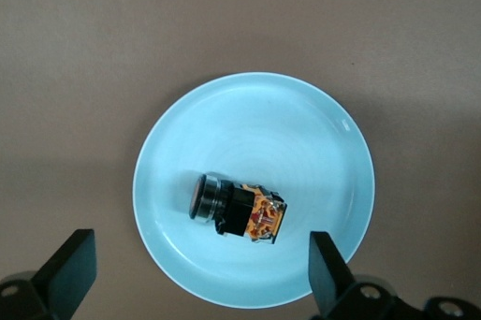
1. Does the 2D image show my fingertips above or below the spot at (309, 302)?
above
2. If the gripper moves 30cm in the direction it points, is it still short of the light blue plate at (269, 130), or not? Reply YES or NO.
NO
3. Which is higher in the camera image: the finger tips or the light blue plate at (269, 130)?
the light blue plate at (269, 130)
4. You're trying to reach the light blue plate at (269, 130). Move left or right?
right
